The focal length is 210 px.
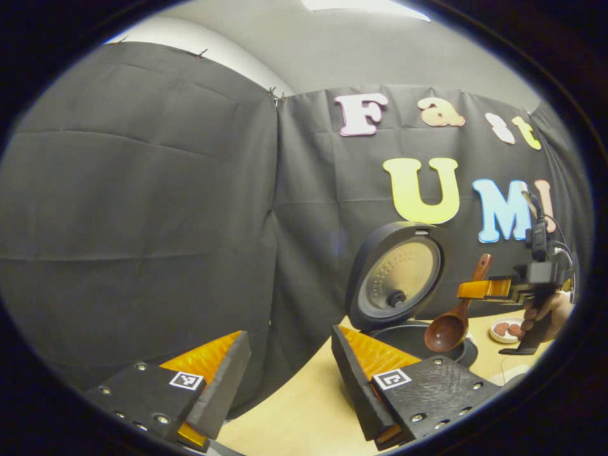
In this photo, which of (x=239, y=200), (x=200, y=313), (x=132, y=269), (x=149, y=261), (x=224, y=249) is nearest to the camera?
(x=132, y=269)

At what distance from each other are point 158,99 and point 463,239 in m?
1.405

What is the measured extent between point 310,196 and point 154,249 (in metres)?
0.711

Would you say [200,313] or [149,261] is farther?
[200,313]

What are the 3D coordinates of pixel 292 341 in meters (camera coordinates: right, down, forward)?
(-0.051, 0.724, 0.968)

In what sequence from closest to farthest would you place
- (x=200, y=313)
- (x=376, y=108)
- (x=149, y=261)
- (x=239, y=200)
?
(x=149, y=261) → (x=200, y=313) → (x=239, y=200) → (x=376, y=108)

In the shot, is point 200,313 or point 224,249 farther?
point 224,249

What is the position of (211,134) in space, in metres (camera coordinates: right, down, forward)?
(-0.377, -0.447, 0.697)

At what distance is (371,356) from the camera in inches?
3.71

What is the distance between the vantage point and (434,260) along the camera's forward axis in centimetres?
37.8

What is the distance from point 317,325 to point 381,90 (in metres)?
1.555

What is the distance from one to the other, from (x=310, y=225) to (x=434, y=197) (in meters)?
0.593

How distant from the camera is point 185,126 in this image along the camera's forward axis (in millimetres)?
583

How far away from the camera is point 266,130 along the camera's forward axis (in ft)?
3.290

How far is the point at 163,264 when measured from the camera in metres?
0.510

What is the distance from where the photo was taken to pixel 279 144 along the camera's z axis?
1050mm

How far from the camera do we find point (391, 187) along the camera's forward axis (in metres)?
0.818

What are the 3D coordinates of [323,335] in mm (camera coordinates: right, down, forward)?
(114, 635, 918)

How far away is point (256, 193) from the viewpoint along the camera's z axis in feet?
2.961

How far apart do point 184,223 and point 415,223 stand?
2.159 feet

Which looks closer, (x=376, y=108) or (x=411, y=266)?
(x=411, y=266)

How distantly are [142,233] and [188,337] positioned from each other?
436mm

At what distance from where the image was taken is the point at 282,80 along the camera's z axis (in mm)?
2363
